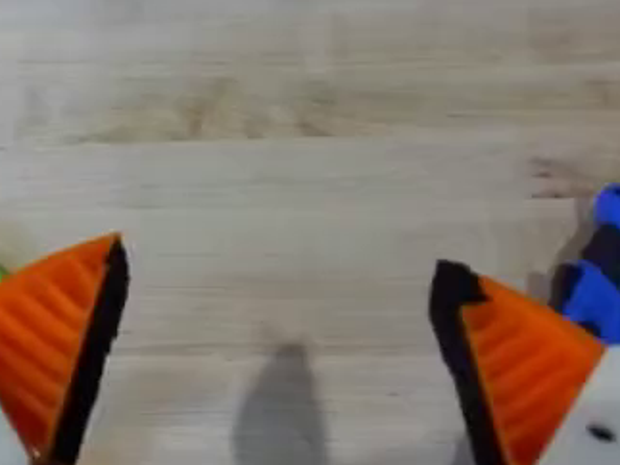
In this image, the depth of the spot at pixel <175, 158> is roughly 44.2 cm.
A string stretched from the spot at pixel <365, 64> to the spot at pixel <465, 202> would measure 11.2 cm.
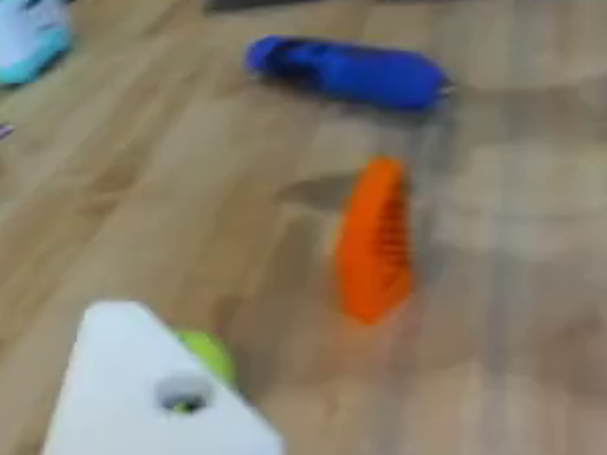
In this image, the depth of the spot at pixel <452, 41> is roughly 69.7 cm.
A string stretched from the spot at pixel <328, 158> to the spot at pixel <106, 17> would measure 51.7 cm.
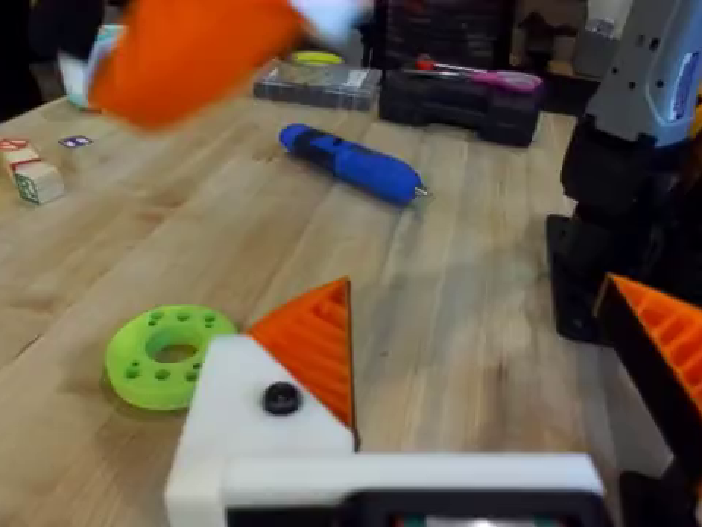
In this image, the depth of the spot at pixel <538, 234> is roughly 57.2 cm.
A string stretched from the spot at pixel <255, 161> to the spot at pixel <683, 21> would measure 46.2 cm.
